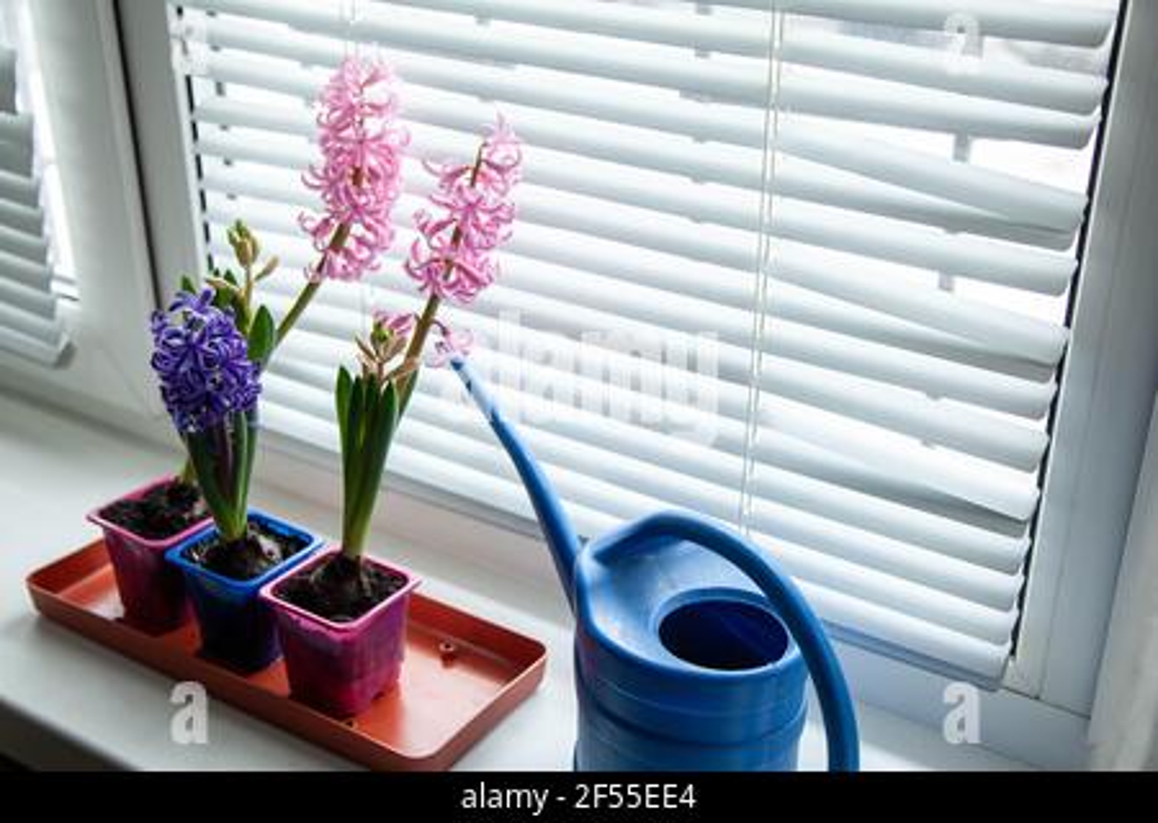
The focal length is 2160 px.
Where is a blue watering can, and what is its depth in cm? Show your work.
Location: (685, 639)
Edge pixels: (454, 366), (855, 767)
Size in the image = √((855 - 454)² + (767 - 366)²) = 567 px
Real size ≈ 31.1 cm
Depth = focal length × real size / size in the image = 2160 × 31.1 / 567 = 118.5 cm
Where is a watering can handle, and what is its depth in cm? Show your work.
Location: (791, 615)
Edge pixels: (688, 513), (858, 767)
Size in the image = √((858 - 688)² + (767 - 513)²) = 306 px
Real size ≈ 16.2 cm
Depth = focal length × real size / size in the image = 2160 × 16.2 / 306 = 114.4 cm
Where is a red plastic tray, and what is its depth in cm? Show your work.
Location: (379, 736)
Edge pixels: (34, 603), (513, 705)
Size in the image = √((513 - 34)² + (705 - 603)²) = 490 px
Real size ≈ 31.6 cm
Depth = focal length × real size / size in the image = 2160 × 31.6 / 490 = 139.3 cm
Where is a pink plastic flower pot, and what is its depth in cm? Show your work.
Location: (340, 646)
Edge pixels: (286, 659), (405, 633)
Size in the image = √((405 - 286)² + (659 - 633)²) = 122 px
Real size ≈ 7.5 cm
Depth = focal length × real size / size in the image = 2160 × 7.5 / 122 = 132.8 cm
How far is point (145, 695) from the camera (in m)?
1.386
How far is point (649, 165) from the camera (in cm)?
129.5
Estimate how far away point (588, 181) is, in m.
1.327
